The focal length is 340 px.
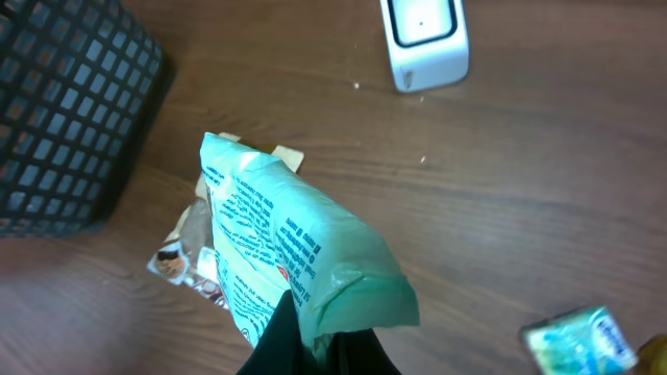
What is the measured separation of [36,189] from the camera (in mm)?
434

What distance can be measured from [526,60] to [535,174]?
0.146 meters

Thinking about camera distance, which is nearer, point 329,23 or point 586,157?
point 586,157

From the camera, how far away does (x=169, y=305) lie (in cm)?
47.9

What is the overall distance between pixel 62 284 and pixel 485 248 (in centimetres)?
64.6

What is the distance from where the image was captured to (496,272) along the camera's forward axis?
14.28 inches

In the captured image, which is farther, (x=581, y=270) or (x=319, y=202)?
(x=581, y=270)

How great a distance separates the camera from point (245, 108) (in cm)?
52.7

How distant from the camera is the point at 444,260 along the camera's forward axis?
382 mm

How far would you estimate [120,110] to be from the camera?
19.95 inches

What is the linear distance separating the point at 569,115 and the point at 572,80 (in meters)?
0.044

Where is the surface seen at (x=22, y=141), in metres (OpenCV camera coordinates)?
(-0.370, -0.054, 0.402)

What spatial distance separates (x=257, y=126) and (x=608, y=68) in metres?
0.447

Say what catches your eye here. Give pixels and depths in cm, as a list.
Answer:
- green packet (287, 245): 9.1 cm
- scanner (424, 42): 38.6 cm

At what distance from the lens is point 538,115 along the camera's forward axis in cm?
39.1

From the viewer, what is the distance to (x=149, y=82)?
0.539m

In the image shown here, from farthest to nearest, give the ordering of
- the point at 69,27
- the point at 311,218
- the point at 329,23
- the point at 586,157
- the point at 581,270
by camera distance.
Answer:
the point at 329,23
the point at 69,27
the point at 586,157
the point at 581,270
the point at 311,218

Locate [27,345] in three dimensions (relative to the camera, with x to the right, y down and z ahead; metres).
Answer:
(-0.488, 0.257, 0.541)
